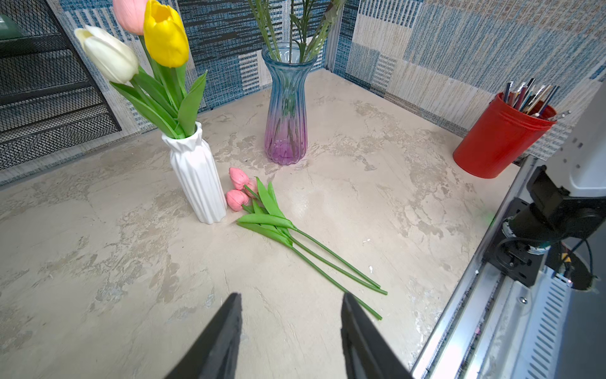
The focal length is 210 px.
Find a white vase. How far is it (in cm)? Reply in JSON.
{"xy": [192, 161], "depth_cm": 29.5}
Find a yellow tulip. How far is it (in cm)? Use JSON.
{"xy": [167, 44], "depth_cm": 16.4}
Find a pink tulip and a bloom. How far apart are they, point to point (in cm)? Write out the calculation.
Pink tulip: pixel (236, 198), depth ≈ 40.7 cm
Bloom: pixel (110, 54), depth ≈ 17.2 cm
Gap across the image ≈ 13.1 cm
Depth gap = 40.7 - 17.2 = 23.5 cm
Straight-line distance = √(gap across the image² + depth gap²) = √(13.1² + 23.5²) = 26.9 cm
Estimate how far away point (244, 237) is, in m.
0.39
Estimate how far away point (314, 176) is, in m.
0.50
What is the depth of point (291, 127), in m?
0.45
